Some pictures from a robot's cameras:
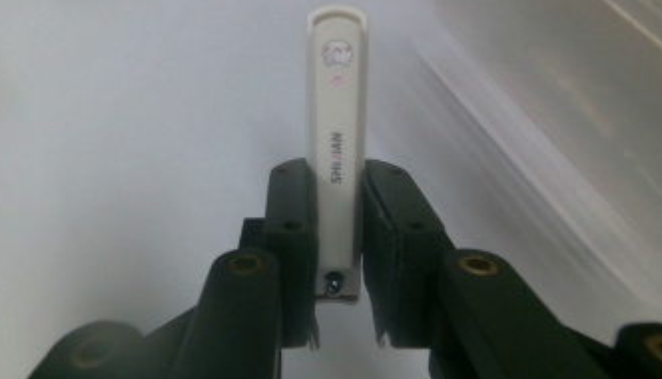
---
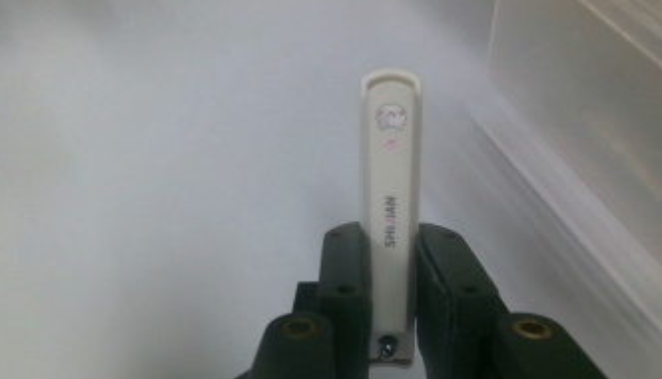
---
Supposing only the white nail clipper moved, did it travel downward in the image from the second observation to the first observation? No
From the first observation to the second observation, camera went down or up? Up
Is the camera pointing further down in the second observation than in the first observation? No
